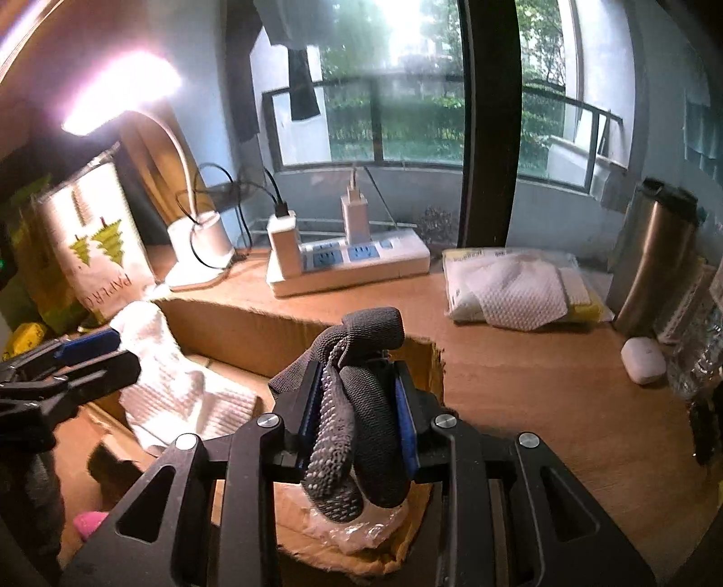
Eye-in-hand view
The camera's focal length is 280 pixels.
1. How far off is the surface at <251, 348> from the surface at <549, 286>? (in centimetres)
28.1 cm.
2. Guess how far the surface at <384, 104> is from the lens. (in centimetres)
35.7 cm.
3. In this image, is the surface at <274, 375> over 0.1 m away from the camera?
Yes.
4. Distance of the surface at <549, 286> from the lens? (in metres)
0.228 m.
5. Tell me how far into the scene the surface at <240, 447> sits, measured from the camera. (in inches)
2.5 in.
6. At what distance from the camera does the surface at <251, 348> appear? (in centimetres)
21.0 cm.
